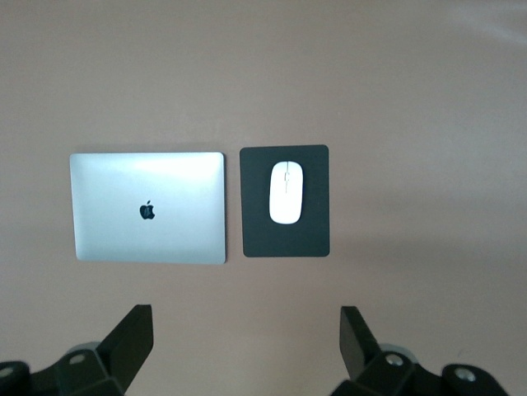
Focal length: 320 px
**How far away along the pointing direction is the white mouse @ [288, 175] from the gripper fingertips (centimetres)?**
Roughly 42.1 centimetres ahead of the tips.

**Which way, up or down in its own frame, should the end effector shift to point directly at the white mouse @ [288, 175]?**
Move up.

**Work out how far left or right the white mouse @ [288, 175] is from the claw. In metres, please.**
Close to 0.050 metres right.

